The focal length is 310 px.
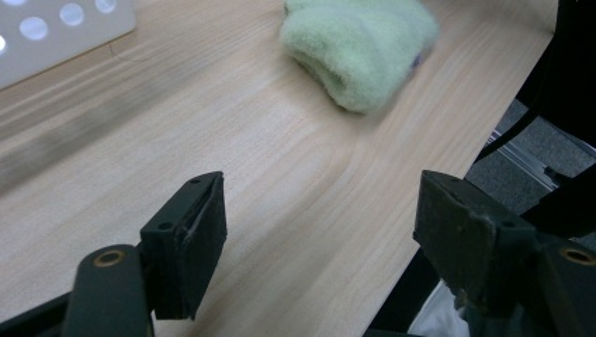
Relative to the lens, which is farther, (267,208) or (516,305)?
(267,208)

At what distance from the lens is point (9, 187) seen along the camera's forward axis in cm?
11.0

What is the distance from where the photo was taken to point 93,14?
0.13 meters

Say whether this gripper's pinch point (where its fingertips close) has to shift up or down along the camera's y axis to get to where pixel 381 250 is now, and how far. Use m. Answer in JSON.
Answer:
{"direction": "down", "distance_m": 0.029}

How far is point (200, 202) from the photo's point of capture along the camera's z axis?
0.08 meters

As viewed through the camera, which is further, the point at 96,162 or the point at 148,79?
the point at 148,79

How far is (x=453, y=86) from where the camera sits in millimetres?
200

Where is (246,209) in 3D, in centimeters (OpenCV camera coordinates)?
(-2.2, 1.7, 12.8)

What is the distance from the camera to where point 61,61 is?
135 millimetres

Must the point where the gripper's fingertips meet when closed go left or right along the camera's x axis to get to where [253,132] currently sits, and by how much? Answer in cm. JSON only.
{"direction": "left", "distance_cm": 3.1}

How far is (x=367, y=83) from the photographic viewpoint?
144 mm

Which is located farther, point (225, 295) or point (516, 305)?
point (225, 295)

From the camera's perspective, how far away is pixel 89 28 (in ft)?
0.44

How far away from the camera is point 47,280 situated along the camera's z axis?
100mm

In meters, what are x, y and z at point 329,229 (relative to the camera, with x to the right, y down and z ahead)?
(0.014, 0.027, 0.133)

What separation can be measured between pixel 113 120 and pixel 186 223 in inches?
3.53

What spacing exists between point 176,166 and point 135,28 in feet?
0.28

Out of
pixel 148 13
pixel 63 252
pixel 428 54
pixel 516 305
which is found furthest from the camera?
pixel 428 54

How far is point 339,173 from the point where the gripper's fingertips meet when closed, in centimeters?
3.6

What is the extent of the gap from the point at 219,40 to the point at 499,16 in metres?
0.24

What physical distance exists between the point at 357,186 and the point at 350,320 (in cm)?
5.9

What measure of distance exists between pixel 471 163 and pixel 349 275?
101 millimetres

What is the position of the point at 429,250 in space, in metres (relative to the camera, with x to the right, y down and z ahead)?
(0.039, 0.024, 0.089)

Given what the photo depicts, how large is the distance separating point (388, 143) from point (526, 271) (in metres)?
0.11

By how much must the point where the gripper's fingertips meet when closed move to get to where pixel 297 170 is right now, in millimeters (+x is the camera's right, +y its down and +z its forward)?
(-10, -7, 29)

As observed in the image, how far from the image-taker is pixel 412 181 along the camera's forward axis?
0.512 feet

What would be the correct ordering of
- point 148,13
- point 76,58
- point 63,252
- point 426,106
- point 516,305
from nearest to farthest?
point 516,305 < point 63,252 < point 76,58 < point 148,13 < point 426,106
